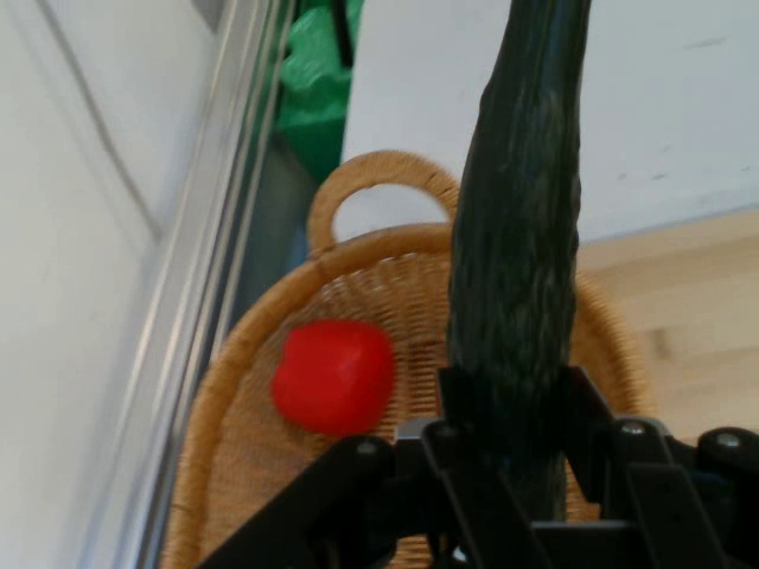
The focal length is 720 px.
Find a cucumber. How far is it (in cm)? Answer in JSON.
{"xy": [523, 238], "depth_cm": 16.1}
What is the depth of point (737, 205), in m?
0.469
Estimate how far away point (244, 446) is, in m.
0.455
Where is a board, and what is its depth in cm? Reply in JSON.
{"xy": [676, 321], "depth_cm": 43.7}
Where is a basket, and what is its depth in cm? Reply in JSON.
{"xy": [255, 391], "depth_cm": 46.6}
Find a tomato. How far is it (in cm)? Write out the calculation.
Pixel: (332, 375)
Opposite edges: (318, 432), (352, 320)
Size in the image = √((352 − 318)² + (432 − 320)²) = 117 px
Actual size ≈ 7.0 cm
Depth = focal length × actual size ÷ size in the image = 720 × 7.0 ÷ 117 = 43.1 cm
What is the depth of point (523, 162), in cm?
15.9
